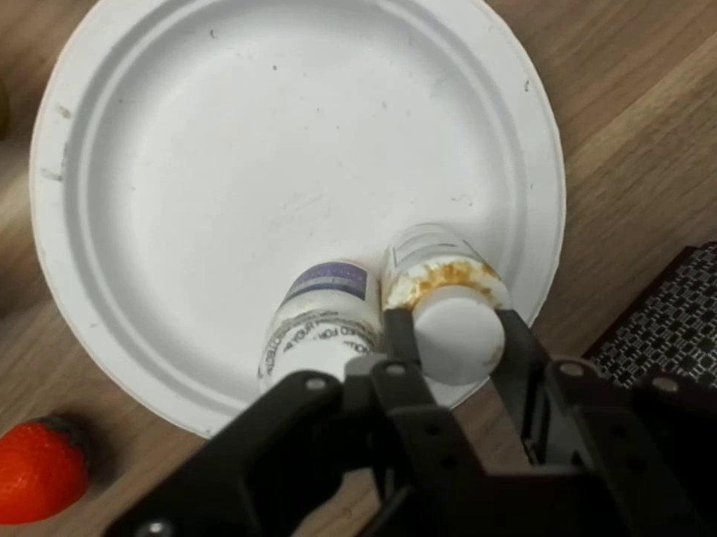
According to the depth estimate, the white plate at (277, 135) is 23.8 cm from the camera.
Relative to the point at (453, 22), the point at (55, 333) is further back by 5.7 cm.
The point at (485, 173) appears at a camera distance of 22.4 cm.
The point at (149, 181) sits 24.4 cm from the camera.
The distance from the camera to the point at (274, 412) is 10.9 cm.
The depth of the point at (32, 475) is 23.6 cm.
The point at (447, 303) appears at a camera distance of 15.5 cm.
